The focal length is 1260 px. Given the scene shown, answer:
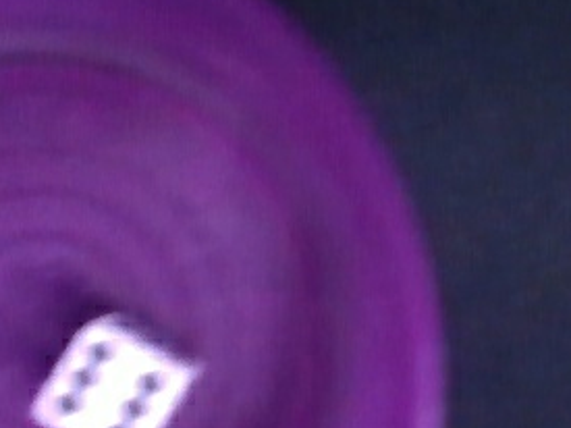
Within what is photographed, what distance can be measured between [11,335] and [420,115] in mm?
71

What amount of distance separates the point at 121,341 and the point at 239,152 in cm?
3.4

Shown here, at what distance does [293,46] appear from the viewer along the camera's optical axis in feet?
0.48

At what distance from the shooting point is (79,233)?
19.6 centimetres

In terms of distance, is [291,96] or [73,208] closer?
[291,96]

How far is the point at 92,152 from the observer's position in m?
0.20

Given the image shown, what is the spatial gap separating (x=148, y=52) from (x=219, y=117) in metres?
0.01

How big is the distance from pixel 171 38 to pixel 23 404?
2.38 inches

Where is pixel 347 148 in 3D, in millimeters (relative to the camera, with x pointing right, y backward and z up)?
(7, -150, 8)

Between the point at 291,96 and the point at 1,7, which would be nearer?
the point at 291,96

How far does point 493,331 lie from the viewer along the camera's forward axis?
0.623 ft

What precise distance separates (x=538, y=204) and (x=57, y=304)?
7.5cm

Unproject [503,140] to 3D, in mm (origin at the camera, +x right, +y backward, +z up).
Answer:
(33, -190, 11)

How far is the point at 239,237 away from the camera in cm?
19.3

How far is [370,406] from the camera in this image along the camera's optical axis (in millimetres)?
178

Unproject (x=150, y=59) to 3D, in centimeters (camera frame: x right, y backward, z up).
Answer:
(-2.0, -19.1, 2.3)

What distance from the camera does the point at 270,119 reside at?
0.601ft

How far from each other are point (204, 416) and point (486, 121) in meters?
0.06

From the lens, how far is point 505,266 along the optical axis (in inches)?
7.47

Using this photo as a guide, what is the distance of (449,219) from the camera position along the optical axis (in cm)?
19.1
